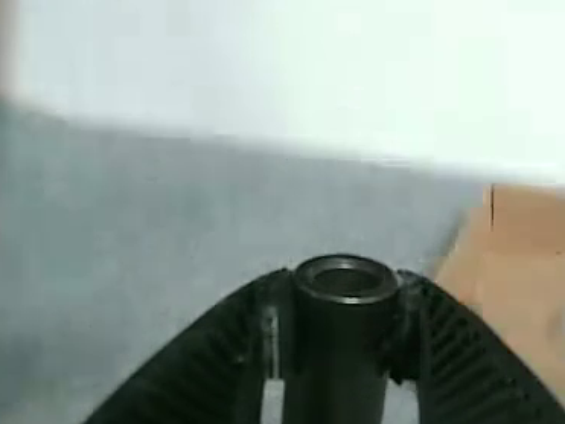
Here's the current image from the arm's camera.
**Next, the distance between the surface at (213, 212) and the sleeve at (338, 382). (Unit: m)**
~0.444 m

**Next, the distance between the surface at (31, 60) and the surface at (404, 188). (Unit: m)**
~0.453 m

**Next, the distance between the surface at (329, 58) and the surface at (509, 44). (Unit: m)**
~0.156 m

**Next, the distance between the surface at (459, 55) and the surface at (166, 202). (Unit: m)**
~0.264 m

